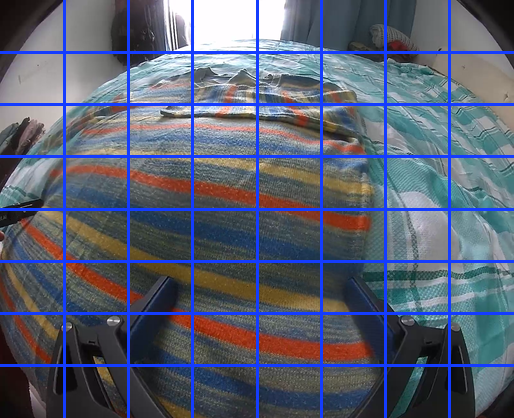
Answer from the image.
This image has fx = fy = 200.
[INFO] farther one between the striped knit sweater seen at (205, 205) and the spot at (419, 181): the spot at (419, 181)
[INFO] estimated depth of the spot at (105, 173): 13 cm
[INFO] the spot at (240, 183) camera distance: 12 cm
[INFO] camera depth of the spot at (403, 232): 10 cm
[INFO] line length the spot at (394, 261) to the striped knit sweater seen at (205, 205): 11 cm
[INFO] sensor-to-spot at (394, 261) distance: 9 cm
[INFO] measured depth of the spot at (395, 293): 8 cm
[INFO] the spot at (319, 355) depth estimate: 7 cm
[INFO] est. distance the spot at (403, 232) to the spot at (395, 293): 4 cm
